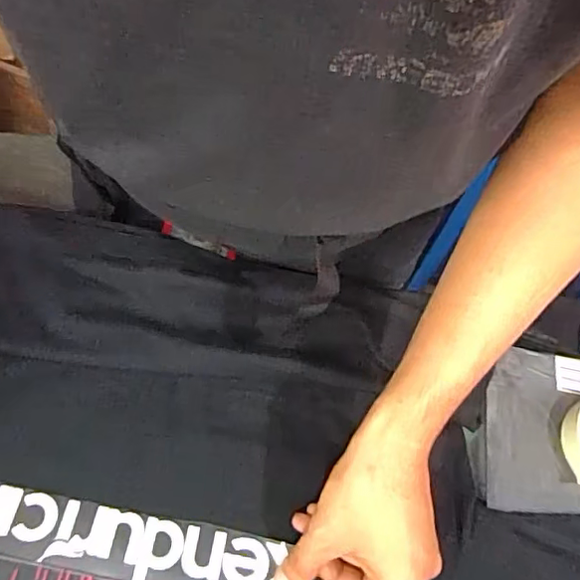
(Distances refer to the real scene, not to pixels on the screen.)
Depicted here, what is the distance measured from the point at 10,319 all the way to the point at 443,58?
388mm

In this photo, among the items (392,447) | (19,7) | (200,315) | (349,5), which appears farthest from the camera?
(200,315)

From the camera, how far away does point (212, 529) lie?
39.6 centimetres

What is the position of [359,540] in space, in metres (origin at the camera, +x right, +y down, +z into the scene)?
(0.041, 0.153, 0.340)

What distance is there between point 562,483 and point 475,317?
21.5 centimetres

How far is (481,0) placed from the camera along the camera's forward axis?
186 mm

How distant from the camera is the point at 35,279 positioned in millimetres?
465

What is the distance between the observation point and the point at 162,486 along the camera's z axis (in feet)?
1.335

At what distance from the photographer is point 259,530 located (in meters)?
0.399

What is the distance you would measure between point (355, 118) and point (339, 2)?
0.054 meters

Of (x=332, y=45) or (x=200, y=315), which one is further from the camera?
(x=200, y=315)

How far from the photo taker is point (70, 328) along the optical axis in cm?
44.8

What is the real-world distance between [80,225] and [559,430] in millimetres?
450

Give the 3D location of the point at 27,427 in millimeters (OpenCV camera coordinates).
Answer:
(-202, 106, 411)

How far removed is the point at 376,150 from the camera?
26.0 centimetres

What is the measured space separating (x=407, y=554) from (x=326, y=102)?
0.863 ft

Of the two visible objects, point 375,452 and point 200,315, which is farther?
point 200,315

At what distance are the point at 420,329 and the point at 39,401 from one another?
29.2cm

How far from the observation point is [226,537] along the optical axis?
0.394m

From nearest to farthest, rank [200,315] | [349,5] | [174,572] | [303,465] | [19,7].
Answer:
1. [349,5]
2. [19,7]
3. [174,572]
4. [303,465]
5. [200,315]

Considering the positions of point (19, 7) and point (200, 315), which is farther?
point (200, 315)

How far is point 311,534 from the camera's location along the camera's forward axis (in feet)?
1.166

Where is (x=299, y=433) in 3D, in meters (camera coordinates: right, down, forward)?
(0.007, 0.111, 0.432)
